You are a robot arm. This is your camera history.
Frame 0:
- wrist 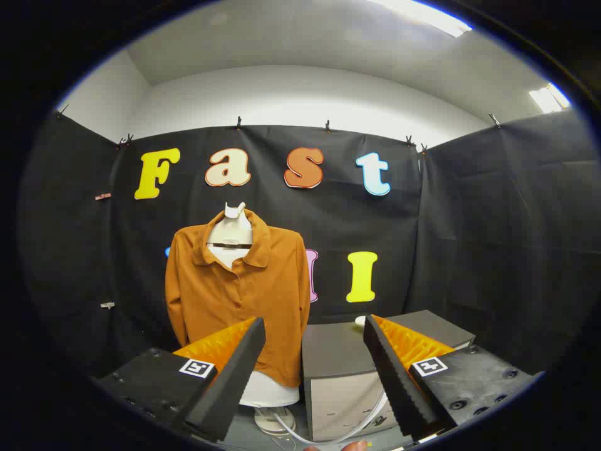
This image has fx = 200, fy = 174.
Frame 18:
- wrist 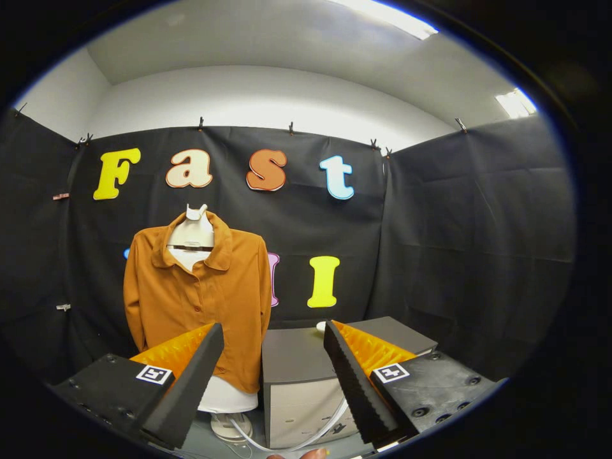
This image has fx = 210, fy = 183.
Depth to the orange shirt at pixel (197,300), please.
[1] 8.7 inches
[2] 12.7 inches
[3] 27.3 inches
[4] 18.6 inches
4
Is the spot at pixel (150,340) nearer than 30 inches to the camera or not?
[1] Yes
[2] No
1
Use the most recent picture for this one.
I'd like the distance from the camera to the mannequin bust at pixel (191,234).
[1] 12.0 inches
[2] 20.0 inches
2
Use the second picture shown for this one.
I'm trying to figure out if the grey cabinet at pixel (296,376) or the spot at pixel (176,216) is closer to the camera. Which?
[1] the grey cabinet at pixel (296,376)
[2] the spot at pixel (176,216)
1
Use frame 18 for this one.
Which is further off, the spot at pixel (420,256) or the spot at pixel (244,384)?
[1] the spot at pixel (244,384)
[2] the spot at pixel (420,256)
2
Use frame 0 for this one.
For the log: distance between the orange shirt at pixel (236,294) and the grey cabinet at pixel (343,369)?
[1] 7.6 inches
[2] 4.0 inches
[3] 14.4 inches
3
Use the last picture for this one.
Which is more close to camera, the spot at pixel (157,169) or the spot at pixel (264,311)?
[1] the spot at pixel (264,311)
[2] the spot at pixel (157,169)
1
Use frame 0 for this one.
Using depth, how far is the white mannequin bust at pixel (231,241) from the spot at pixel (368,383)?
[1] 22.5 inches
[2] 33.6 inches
1
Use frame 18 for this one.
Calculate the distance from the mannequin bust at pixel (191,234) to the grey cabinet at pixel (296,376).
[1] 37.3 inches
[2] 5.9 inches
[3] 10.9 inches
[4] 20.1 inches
4
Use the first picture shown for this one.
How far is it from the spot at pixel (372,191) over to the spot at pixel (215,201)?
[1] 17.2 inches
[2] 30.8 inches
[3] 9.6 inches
2
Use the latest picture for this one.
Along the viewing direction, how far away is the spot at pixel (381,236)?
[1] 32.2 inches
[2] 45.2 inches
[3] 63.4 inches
2
